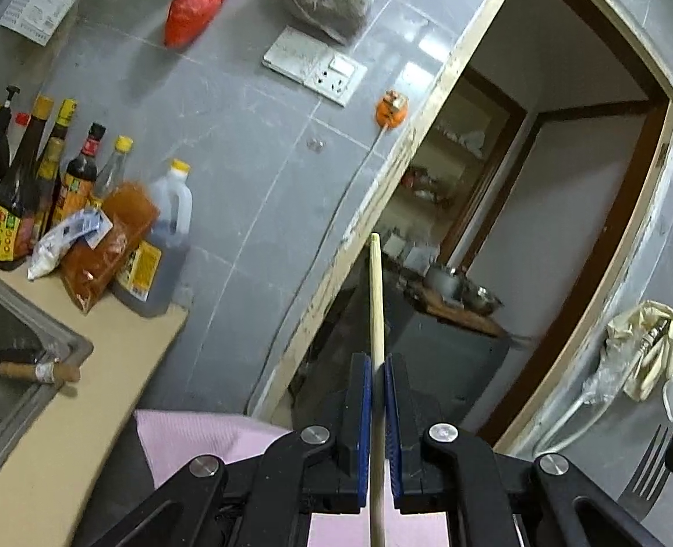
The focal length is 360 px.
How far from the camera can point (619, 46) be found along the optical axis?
26.28 inches

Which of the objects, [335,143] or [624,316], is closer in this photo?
[335,143]

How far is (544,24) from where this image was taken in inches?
41.78

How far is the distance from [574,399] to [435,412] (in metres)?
1.042

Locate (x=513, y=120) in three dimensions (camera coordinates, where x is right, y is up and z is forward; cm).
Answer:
(102.4, 90.9, 179.0)

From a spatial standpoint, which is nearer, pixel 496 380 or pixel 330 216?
pixel 330 216

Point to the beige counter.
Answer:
(61, 450)

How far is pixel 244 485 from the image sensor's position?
0.067 meters

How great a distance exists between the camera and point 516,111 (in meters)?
1.776

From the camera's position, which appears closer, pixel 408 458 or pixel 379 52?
pixel 408 458

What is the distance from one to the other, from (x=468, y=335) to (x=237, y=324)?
2.728 feet

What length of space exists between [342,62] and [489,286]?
1342 mm

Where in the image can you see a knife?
(27, 367)

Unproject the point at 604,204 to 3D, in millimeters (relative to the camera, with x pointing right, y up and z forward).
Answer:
(997, 263, 1053)

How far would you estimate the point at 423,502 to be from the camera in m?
0.065

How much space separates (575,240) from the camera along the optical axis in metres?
1.152

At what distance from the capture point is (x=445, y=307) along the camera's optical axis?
3.987 ft

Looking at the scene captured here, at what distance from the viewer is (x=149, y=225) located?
49.0 cm

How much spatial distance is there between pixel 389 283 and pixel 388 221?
758 millimetres

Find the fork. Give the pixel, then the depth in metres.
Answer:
(645,473), 0.525 metres

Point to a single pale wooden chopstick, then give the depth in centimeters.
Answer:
[376, 299], 15.2 centimeters
